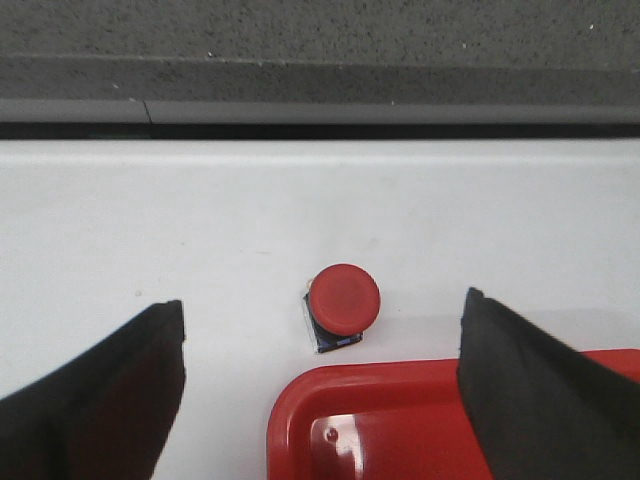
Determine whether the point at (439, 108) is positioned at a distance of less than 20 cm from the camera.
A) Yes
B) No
B) No
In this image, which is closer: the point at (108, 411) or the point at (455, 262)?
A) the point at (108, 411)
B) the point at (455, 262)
A) the point at (108, 411)
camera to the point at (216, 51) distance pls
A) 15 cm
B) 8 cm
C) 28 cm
C) 28 cm
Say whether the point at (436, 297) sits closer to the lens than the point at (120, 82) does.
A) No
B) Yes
A) No
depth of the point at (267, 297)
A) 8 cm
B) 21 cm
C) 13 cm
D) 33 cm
D) 33 cm
